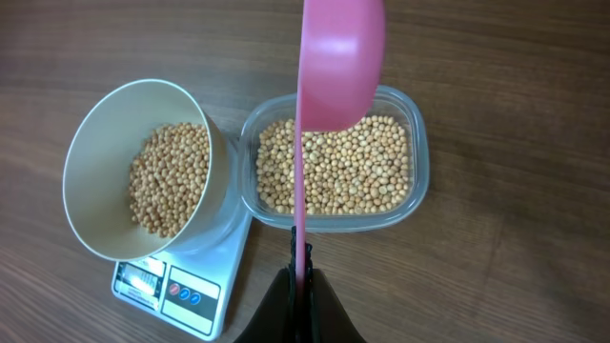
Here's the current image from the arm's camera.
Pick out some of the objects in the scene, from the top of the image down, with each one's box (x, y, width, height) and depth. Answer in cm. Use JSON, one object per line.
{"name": "white bowl", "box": [63, 79, 168, 182], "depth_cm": 32.8}
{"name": "clear plastic container", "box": [238, 86, 192, 146], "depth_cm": 26.8}
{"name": "white digital kitchen scale", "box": [112, 139, 140, 202], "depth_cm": 32.8}

